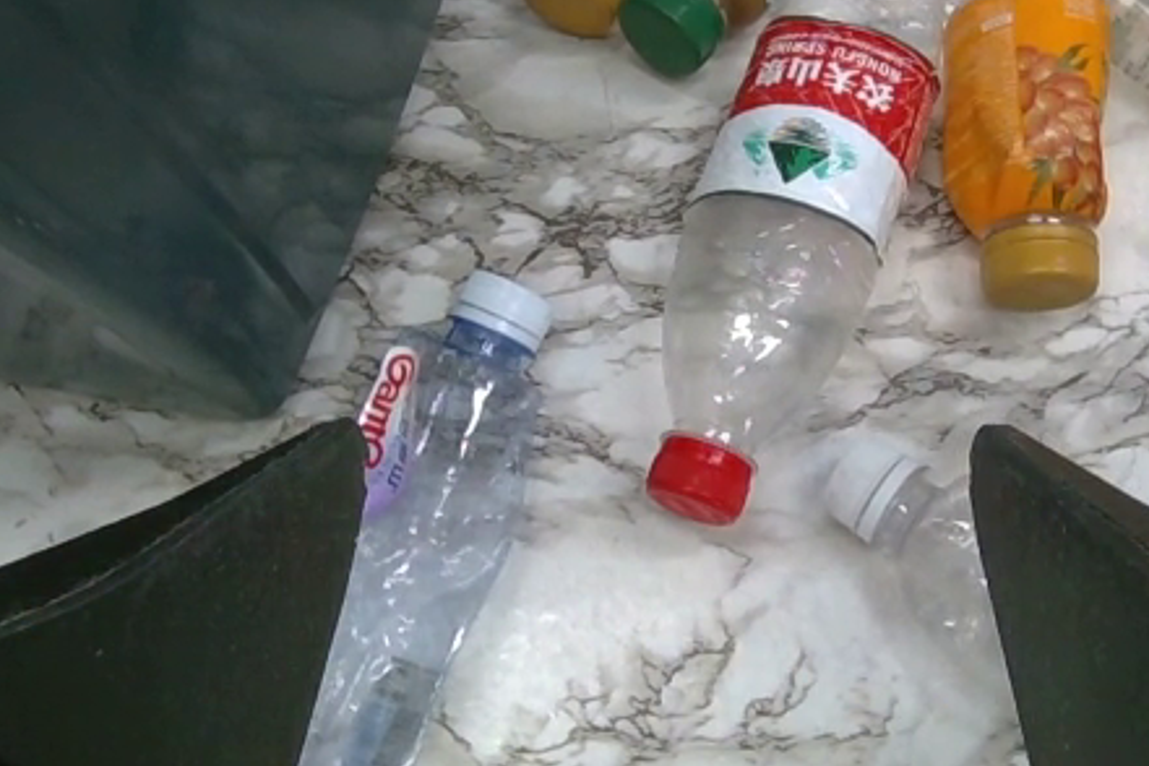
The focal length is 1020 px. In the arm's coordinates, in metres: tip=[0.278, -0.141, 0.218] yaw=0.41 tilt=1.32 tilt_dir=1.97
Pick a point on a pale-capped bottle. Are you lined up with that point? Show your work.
Pale-capped bottle: at (418, 566)
Spot straight below the gripper: (673, 647)
Offset right in the image ≈ -0.080 m
Offset up in the image ≈ 0.022 m
Image right, in the arm's axes = (cos(yaw), sin(yaw)) = (cos(0.41), sin(0.41)) = (0.917, 0.399)
Image up, in the arm's axes = (-sin(yaw), cos(yaw)) = (-0.399, 0.917)
Move = offset right × image right + offset up × image up = -0.080 × (0.917, 0.399) + 0.022 × (-0.399, 0.917) = (-0.082, -0.012) m
New position = tip + move = (0.278, -0.141) + (-0.082, -0.012) = (0.196, -0.153) m
Length of the move = √((-0.082)² + (-0.012)²) = 0.083 m
Lined up (within 0.02 m)? 0.083 ≥ 0.02, so no
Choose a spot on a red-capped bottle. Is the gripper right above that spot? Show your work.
Red-capped bottle: at (782, 230)
Spot straight below the gripper: (673, 647)
Offset right in the image ≈ 0.035 m
Offset up in the image ≈ 0.123 m
Image right, in the arm's axes = (cos(yaw), sin(yaw)) = (cos(0.41), sin(0.41)) = (0.917, 0.399)
Image up, in the arm's axes = (-sin(yaw), cos(yaw)) = (-0.399, 0.917)
Move = offset right × image right + offset up × image up = 0.035 × (0.917, 0.399) + 0.123 × (-0.399, 0.917) = (-0.017, 0.127) m
New position = tip + move = (0.278, -0.141) + (-0.017, 0.127) = (0.261, -0.014) m
Length of the move = √((-0.017)² + 0.127²) = 0.128 m
Lined up (within 0.02 m)? 0.128 ≥ 0.02, so no
